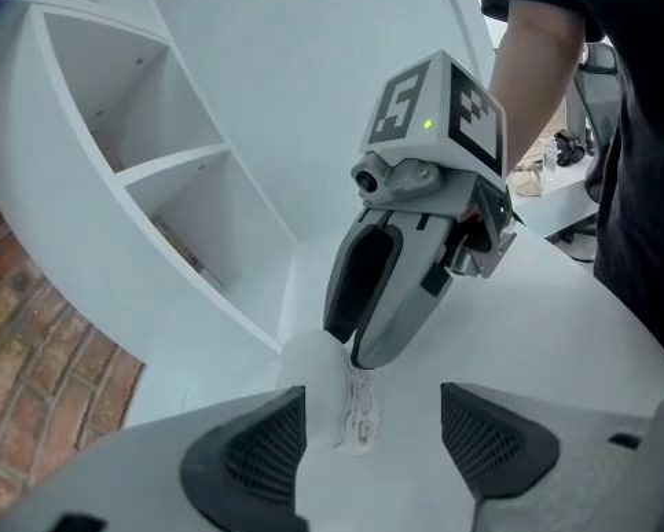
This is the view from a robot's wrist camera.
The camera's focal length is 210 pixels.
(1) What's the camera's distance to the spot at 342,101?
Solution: Looks like 35.7 centimeters.
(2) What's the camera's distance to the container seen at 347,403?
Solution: Looks like 11.3 centimeters.
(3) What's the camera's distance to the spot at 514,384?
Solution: Looks like 10.5 centimeters.
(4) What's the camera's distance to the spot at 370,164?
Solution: Looks like 13.2 centimeters.
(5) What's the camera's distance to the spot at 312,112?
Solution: Looks like 36.9 centimeters.
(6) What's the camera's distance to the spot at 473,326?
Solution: Looks like 16.0 centimeters.
